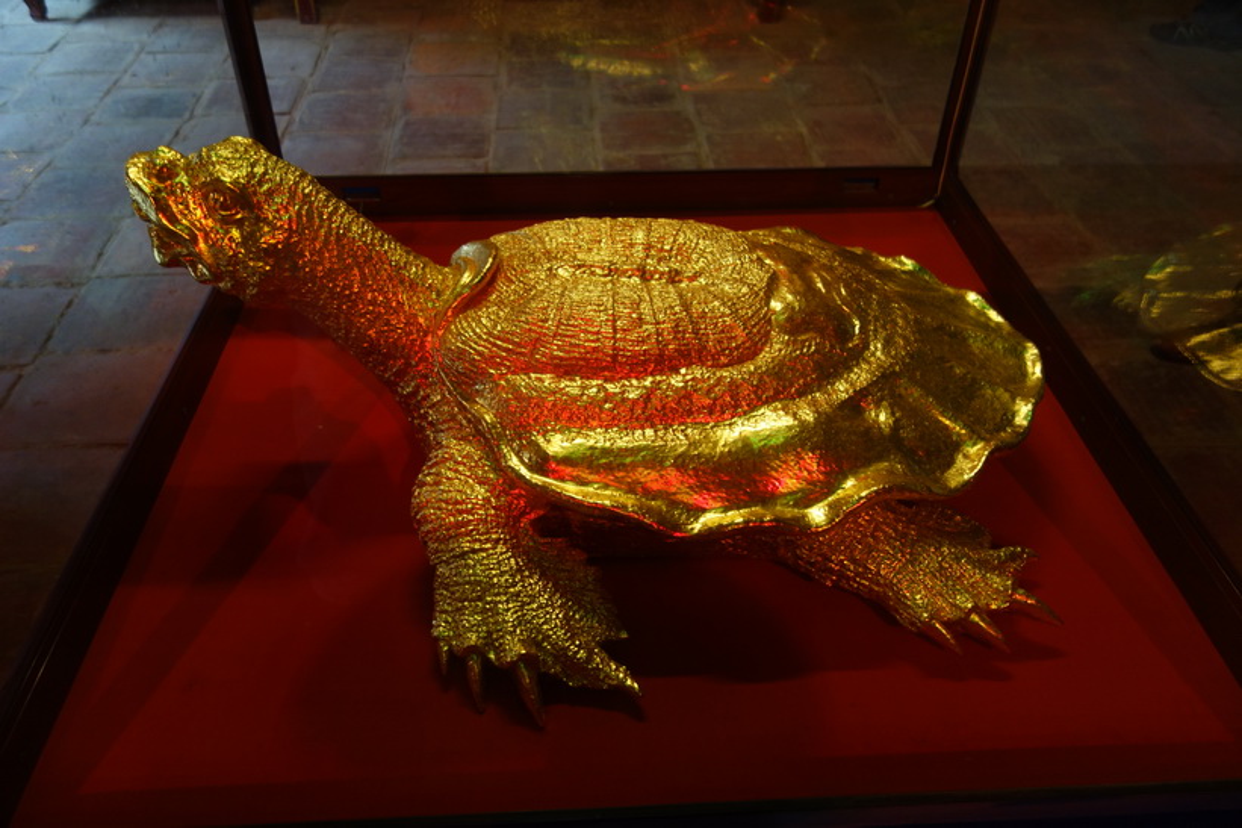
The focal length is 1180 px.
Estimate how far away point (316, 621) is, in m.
1.047
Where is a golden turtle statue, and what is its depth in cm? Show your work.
Position in the image: (640, 403)
Edges: (156, 252), (1026, 554)
Size in pixels = sqrt((1026 - 156)^2 + (554 - 252)^2) = 921 px
Real size ≈ 80.0 cm
Depth = focal length * real size / size in pixels = 1180 * 80.0 / 921 = 102.5 cm
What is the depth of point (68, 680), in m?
1.007
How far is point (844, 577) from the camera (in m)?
1.058
